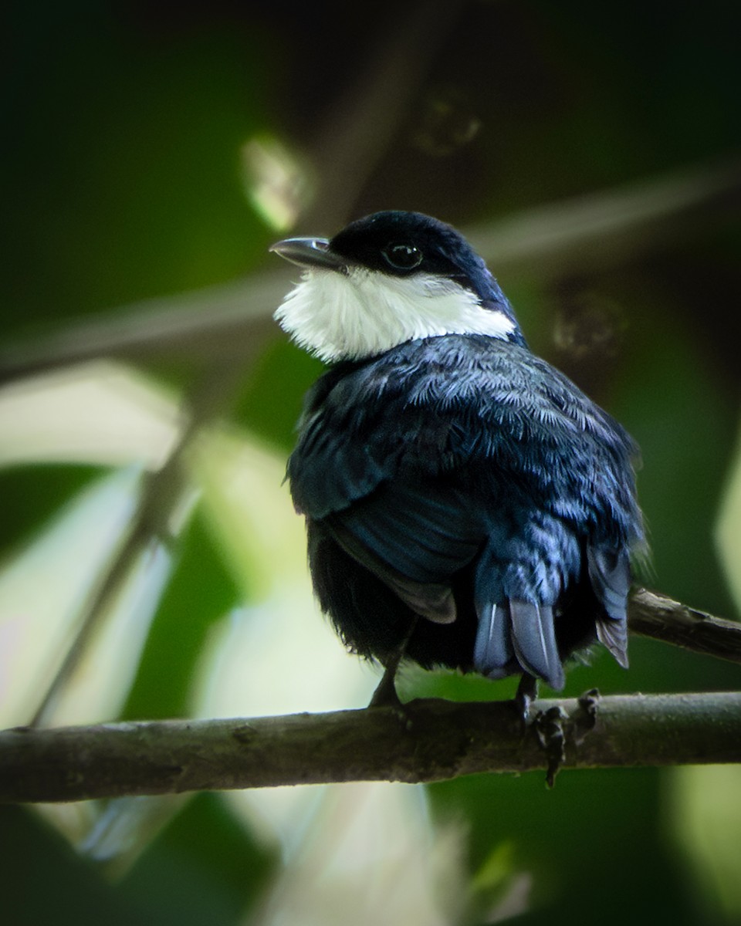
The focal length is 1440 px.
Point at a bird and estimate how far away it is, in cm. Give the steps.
Location: (451, 466)
Edge pixels: (347, 225), (551, 688)
Size in pixels = √((551 − 347)² + (688 − 225)²) = 506 px
Actual size ≈ 8.0 cm
Depth = focal length × actual size / size in pixels = 1440 × 8.0 / 506 = 22.8 cm
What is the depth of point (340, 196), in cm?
30.2
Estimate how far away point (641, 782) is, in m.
0.28
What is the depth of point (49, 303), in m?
0.29
